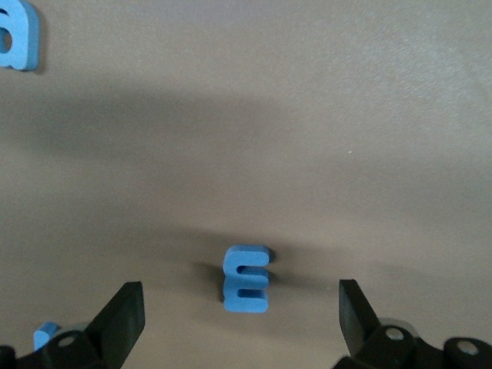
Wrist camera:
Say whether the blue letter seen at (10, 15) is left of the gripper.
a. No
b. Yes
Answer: b
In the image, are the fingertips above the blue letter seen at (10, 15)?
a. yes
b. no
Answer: b
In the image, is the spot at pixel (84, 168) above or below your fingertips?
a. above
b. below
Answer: a
